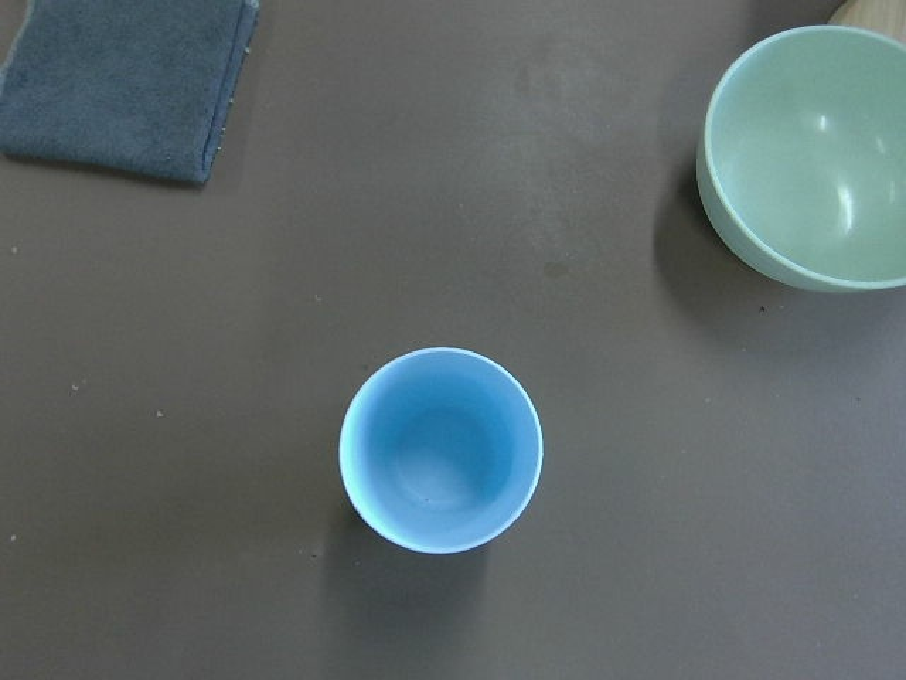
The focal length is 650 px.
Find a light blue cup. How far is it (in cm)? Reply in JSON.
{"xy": [440, 449], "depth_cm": 32.8}
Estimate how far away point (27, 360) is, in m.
0.336
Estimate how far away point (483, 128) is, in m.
0.368
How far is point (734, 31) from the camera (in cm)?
38.3
